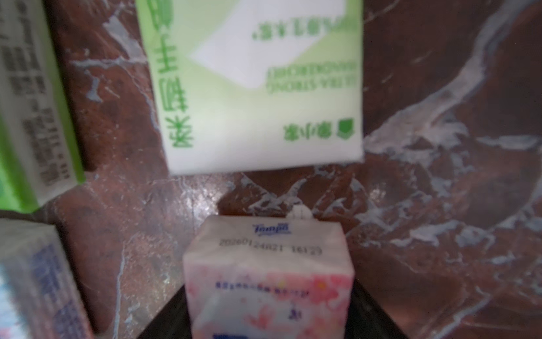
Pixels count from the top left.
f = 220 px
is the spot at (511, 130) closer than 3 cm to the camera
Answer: no
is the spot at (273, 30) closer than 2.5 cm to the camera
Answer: no
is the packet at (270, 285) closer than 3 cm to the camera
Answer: no
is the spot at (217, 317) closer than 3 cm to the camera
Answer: no
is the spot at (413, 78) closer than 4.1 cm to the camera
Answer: no
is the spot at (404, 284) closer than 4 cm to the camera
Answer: no
